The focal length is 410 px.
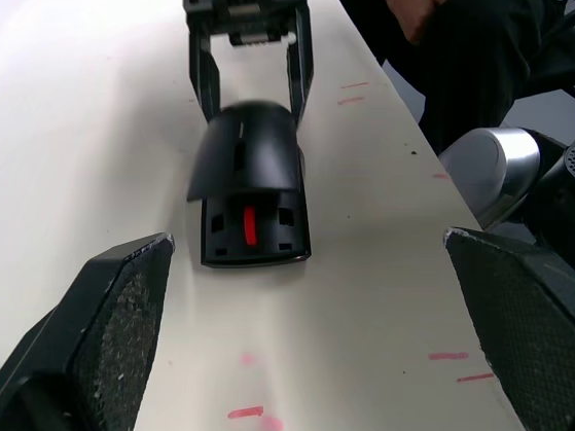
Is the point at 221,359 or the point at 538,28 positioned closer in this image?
the point at 221,359

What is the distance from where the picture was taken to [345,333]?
190 mm

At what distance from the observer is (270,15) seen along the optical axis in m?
0.247

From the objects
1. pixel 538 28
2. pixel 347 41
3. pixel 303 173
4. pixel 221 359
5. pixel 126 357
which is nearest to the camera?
pixel 126 357

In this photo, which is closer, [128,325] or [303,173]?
[128,325]

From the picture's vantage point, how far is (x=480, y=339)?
0.091m

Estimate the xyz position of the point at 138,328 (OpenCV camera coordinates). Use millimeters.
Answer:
(-28, 22, 76)

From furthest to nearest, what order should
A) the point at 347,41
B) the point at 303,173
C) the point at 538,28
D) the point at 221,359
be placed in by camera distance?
the point at 538,28 → the point at 347,41 → the point at 303,173 → the point at 221,359

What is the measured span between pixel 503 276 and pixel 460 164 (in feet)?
1.412

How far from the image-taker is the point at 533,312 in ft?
0.236

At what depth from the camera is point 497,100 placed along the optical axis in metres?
0.859

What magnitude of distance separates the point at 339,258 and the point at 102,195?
0.169m

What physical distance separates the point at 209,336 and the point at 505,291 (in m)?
0.149

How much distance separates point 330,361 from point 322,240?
0.226ft

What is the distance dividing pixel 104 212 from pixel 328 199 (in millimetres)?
147

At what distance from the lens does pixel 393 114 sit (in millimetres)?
297

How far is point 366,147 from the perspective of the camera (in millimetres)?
275

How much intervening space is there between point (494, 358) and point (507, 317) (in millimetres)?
11

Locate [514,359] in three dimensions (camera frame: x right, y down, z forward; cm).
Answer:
(4.3, 2.7, 7.8)

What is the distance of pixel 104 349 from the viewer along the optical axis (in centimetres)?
6.3

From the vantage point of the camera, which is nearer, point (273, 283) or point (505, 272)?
point (505, 272)

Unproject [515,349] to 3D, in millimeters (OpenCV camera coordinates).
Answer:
(43, 25, 78)

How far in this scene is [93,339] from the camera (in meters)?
0.060
